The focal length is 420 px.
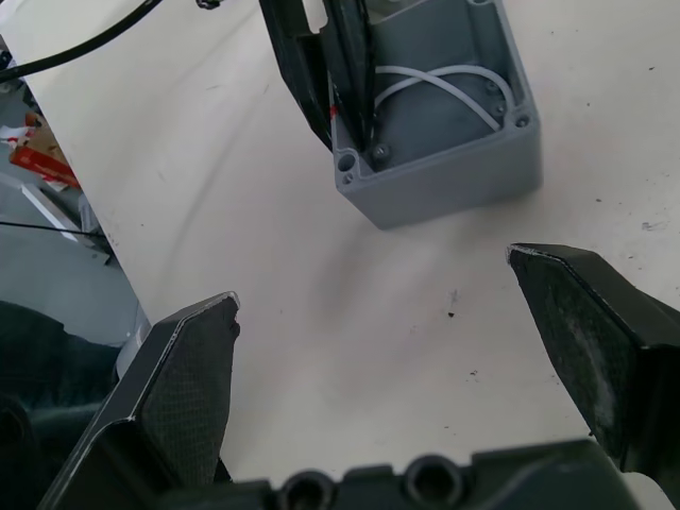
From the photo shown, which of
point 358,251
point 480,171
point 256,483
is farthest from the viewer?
point 358,251

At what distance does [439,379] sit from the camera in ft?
0.504

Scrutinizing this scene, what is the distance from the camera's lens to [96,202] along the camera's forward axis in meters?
0.259

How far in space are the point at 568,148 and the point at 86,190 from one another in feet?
0.904

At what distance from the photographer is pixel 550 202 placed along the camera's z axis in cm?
16.1

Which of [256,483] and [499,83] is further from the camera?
[499,83]

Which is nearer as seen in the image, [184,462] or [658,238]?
[184,462]

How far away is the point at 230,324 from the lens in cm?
9.9

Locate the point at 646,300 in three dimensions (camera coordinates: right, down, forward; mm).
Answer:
(50, 8, 67)

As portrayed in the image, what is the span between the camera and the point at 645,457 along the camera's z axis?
0.064m

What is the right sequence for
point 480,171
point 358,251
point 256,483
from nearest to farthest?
point 256,483 < point 480,171 < point 358,251

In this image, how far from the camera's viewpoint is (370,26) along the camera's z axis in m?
0.166

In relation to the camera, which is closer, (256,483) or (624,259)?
(256,483)

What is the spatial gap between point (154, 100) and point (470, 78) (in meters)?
0.209

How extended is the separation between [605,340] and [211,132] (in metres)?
0.232

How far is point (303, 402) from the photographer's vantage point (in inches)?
6.65

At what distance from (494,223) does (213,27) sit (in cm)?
23.8

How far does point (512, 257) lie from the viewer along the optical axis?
0.344ft

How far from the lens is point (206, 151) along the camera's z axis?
0.797ft

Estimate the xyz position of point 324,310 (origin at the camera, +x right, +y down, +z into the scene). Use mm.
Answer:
(-7, 25, 180)

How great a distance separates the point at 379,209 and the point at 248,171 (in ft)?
0.312

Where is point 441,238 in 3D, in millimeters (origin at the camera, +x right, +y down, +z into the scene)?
(42, -6, 173)

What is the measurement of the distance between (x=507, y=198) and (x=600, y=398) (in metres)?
0.108
